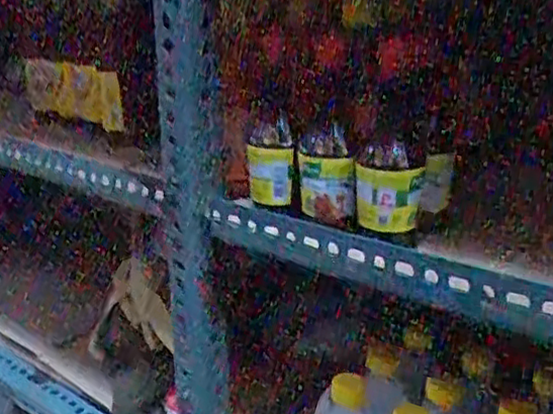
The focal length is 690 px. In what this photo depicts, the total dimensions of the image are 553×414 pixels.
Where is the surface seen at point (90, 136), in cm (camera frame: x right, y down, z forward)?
(-17.8, -6.7, 65.4)

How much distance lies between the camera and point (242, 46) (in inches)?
18.91

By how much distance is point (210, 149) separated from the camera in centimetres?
55.9

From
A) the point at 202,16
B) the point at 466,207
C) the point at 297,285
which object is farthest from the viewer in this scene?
the point at 297,285

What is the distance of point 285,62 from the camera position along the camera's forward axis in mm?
454

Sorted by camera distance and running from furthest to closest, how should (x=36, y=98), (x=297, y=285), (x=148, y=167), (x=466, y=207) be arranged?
(x=36, y=98) > (x=148, y=167) > (x=297, y=285) > (x=466, y=207)

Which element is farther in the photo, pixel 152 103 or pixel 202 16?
pixel 152 103

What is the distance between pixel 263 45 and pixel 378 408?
306mm

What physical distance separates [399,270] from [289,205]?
11.0cm

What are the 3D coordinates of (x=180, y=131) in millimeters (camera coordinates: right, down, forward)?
(-79, -62, 563)

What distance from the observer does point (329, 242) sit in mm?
501

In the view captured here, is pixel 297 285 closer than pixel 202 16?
No

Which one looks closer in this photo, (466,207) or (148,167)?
(466,207)

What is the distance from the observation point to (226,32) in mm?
480

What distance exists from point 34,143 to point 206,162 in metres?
0.249

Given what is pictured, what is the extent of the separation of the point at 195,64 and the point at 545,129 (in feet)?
0.944

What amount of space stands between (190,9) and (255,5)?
79 millimetres

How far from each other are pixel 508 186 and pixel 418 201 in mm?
86

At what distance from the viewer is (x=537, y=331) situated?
43.2 centimetres

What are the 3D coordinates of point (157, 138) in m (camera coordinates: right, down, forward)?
(-0.102, -0.058, 0.586)

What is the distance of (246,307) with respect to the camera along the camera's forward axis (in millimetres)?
604

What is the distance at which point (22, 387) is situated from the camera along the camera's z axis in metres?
0.921

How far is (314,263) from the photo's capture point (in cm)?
52.2
